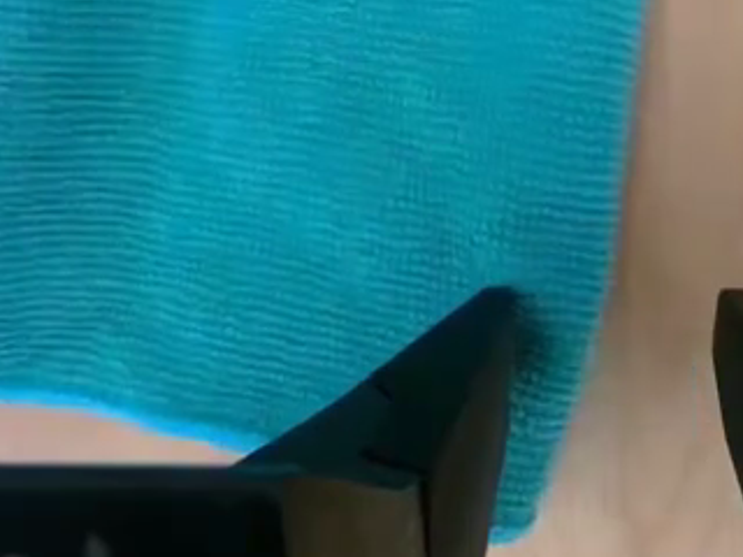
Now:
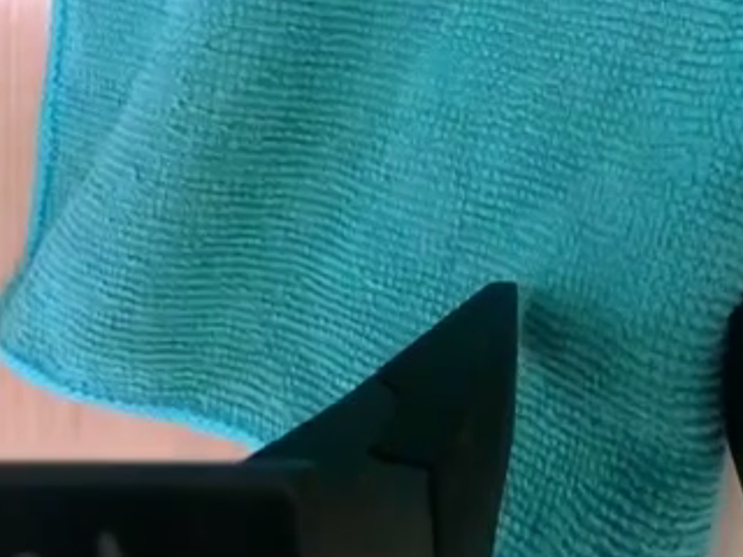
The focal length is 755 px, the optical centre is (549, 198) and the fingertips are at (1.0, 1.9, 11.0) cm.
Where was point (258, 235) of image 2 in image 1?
[65, 199]
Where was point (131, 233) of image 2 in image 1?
out of view
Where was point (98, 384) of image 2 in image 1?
out of view
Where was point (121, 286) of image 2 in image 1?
out of view
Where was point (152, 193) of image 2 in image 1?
out of view
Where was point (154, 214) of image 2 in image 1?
out of view
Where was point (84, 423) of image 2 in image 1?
out of view
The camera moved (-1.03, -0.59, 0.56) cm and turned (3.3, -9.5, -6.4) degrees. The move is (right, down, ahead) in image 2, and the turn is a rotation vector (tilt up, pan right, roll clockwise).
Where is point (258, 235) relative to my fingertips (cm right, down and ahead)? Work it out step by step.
Match in image 1: (65, 199)
Lens distortion: too large to triangulate
Estimated depth ≈ 12.7 cm
Right of the camera = (x - centre x) · depth / focal length = (258 - 549) · 12.7 / 755 = -4.9 cm
Down from the camera = (y - centre y) · depth / focal length = (235 - 198) · 12.7 / 755 = 0.6 cm
From the fingertips = (right, down, depth) - fingertips = (-4.9, 0.6, 12.7) - (1.0, 1.9, 11.0) = (-5.9, -1.3, 1.7) cm
Between the fingers? no
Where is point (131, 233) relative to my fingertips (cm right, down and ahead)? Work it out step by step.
Match in image 1: out of view, so can't triangulate
Estimated depth ≈ 13.0 cm
Right of the camera = (x - centre x) · depth / focal length = (131 - 549) · 13.0 / 755 = -7.2 cm
Down from the camera = (y - centre y) · depth / focal length = (233 - 198) · 13.0 / 755 = 0.6 cm
From the fingertips = (right, down, depth) - fingertips = (-7.2, 0.6, 13.0) - (1.0, 1.9, 11.0) = (-8.2, -1.3, 2.0) cm
Between the fingers? no
